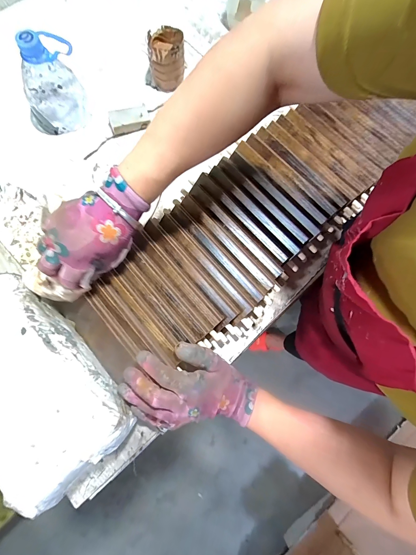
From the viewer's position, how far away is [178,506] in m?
1.07

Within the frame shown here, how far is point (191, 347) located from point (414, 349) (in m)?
0.21

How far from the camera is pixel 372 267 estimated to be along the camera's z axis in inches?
10.23

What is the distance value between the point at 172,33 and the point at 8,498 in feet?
2.29

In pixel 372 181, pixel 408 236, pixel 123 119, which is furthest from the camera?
pixel 123 119

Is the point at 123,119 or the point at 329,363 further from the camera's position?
the point at 329,363

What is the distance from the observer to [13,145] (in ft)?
1.50

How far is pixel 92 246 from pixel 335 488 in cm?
38.7

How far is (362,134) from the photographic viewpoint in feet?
1.40

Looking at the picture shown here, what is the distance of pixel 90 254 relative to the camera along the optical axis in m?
0.28

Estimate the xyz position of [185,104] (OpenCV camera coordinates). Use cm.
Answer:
(-2.2, -16.7, 24.9)

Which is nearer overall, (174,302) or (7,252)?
(174,302)

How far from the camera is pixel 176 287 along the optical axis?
35.1cm

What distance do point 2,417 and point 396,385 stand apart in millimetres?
372

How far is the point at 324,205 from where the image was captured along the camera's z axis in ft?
1.30

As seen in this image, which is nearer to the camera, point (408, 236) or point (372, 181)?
point (408, 236)

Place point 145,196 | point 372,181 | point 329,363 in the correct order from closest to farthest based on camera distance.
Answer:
point 145,196, point 372,181, point 329,363

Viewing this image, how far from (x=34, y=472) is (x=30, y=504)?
3.4 centimetres

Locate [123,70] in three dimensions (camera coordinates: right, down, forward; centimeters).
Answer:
(-17.1, -41.4, 51.4)

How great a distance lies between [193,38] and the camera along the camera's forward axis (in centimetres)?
51.5

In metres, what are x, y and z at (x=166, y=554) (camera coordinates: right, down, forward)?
(-0.168, 1.122, 1.032)

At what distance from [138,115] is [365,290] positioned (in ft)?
1.53

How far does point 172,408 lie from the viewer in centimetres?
29.9
